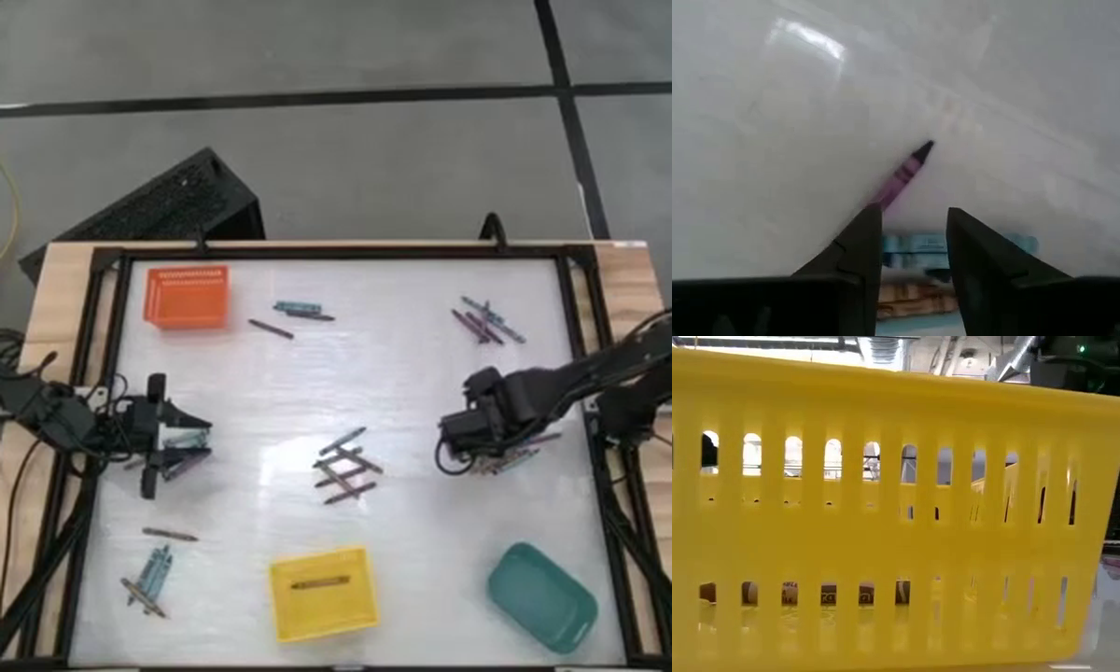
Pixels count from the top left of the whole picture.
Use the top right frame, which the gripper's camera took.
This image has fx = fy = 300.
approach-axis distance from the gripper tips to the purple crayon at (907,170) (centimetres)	5
